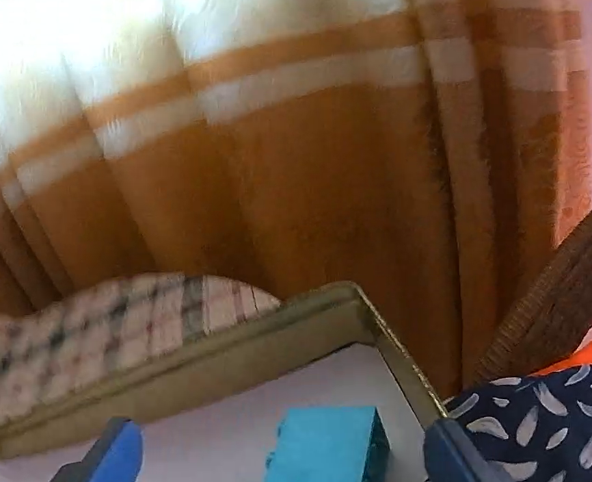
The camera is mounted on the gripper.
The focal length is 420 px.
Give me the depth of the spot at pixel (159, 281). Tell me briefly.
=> Looks like 40.0 cm.
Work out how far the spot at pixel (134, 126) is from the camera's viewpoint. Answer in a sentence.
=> It's 42.3 cm away.
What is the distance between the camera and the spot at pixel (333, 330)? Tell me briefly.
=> Estimated at 22.0 cm.
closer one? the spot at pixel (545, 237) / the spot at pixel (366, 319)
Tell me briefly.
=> The spot at pixel (366, 319), it seems.
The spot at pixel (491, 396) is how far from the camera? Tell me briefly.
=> Estimated at 25.9 cm.
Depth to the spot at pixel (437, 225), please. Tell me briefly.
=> Looks like 39.5 cm.
